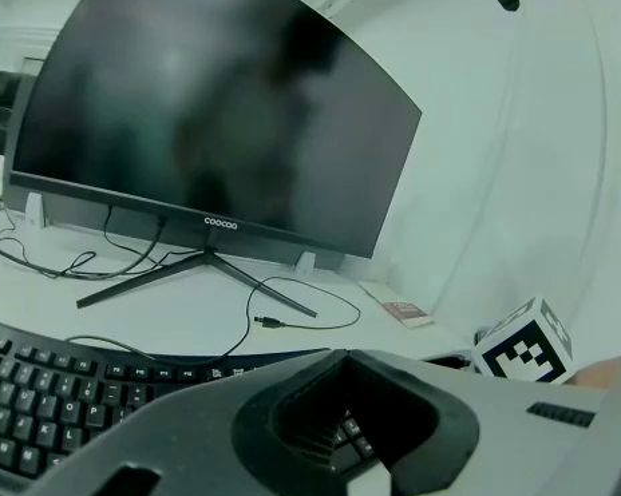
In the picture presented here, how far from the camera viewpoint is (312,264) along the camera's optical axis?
1.644 feet

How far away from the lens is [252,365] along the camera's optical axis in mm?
174

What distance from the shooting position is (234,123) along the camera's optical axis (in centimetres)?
23.4

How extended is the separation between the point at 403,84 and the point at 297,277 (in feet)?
3.43

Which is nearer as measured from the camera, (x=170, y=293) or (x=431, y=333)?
(x=170, y=293)

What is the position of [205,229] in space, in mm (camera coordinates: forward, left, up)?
(363, 195, 35)

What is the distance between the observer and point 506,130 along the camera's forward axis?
378 millimetres

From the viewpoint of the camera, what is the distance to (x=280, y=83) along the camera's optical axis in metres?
0.24

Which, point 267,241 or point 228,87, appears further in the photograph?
point 267,241

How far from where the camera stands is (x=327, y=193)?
0.33 m

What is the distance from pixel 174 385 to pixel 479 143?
821mm

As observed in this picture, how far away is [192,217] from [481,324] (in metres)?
0.64

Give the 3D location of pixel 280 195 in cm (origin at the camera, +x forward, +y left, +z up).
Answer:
(29.7, 4.5, 7.7)

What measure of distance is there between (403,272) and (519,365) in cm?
55.1

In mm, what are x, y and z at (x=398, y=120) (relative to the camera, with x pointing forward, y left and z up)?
(344, -167, 260)

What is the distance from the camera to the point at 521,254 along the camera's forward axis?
1.075 feet

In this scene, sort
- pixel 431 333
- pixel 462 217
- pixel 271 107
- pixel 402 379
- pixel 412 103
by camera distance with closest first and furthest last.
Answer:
1. pixel 402 379
2. pixel 271 107
3. pixel 412 103
4. pixel 431 333
5. pixel 462 217

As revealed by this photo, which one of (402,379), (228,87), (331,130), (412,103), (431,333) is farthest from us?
(431,333)

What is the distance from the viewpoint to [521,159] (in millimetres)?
342

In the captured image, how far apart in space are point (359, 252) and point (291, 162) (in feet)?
0.74

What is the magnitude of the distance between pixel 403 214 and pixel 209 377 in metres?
0.70

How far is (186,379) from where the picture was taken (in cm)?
13.6

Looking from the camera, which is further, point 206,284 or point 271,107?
point 206,284
